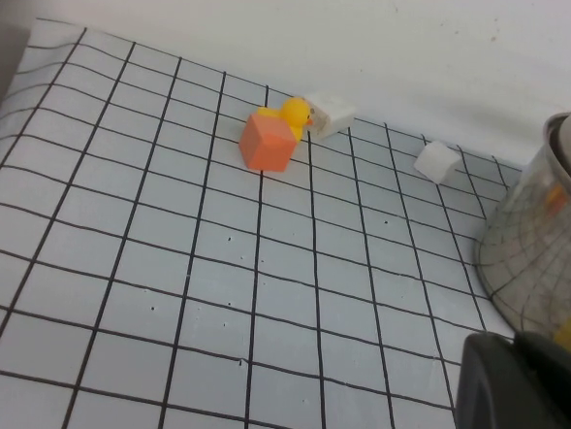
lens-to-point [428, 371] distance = 43 cm
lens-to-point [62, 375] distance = 32 cm
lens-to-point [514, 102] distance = 72 cm
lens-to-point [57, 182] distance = 44 cm
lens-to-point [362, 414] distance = 38 cm
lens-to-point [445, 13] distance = 65 cm
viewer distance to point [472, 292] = 53 cm
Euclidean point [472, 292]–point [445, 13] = 31 cm
